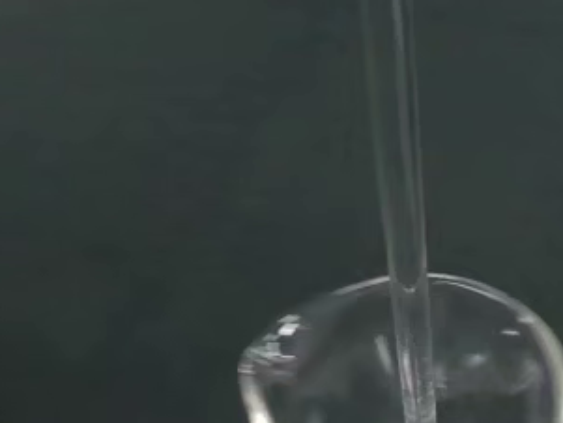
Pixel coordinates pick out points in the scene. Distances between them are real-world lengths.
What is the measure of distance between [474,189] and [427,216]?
20mm

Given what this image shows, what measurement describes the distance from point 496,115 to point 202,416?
0.161 meters

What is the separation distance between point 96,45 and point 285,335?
25.5cm

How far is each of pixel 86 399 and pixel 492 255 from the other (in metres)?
0.143

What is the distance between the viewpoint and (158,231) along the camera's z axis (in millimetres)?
412

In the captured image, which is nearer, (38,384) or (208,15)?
(38,384)

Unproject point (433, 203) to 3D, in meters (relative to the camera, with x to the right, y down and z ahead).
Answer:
(0.053, -0.003, 0.403)

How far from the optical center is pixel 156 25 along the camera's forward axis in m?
0.489

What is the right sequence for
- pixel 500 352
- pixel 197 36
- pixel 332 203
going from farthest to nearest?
pixel 197 36 → pixel 332 203 → pixel 500 352

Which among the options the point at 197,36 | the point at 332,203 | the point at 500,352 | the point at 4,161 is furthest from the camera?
the point at 197,36

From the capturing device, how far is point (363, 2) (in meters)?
0.470

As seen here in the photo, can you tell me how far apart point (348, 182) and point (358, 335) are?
150 millimetres

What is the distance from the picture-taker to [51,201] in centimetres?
42.9

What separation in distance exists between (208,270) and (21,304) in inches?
2.62

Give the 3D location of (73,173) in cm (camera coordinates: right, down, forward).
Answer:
(-7.9, -1.5, 43.8)

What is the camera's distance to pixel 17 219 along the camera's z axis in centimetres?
42.6

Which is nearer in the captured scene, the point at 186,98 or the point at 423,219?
the point at 423,219

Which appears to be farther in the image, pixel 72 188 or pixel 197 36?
pixel 197 36

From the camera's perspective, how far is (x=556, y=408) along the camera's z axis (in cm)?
23.7

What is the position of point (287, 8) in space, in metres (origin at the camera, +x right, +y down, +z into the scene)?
(0.002, -0.085, 0.484)

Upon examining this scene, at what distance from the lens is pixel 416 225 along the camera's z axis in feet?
1.299

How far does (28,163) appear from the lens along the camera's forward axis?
44.4 centimetres

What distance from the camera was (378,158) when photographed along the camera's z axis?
0.413 metres
